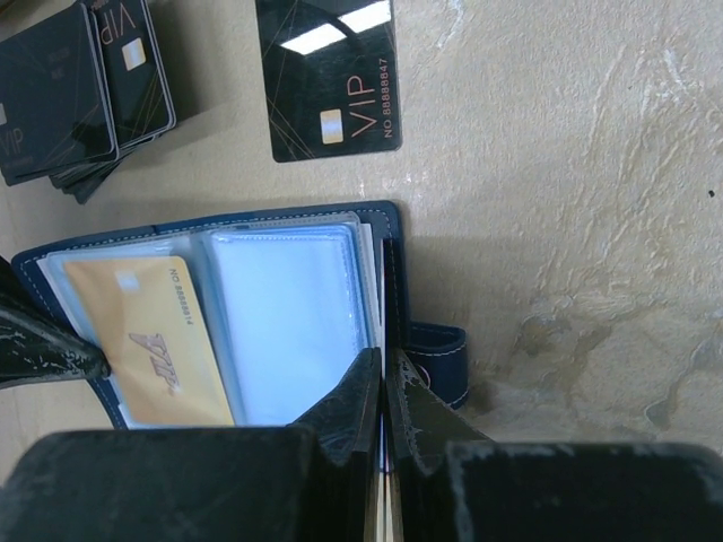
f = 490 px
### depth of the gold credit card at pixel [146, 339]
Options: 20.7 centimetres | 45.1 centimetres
20.7 centimetres

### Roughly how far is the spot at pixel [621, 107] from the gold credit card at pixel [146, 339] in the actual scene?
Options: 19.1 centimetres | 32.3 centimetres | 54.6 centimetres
19.1 centimetres

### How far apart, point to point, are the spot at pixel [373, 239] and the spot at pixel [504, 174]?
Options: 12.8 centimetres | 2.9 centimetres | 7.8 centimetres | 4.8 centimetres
4.8 centimetres

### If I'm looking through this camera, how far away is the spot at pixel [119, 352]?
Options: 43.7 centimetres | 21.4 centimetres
21.4 centimetres

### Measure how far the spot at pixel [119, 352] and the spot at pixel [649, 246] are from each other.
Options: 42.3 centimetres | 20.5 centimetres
20.5 centimetres

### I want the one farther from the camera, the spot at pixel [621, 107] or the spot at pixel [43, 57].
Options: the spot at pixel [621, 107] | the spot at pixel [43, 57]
the spot at pixel [43, 57]

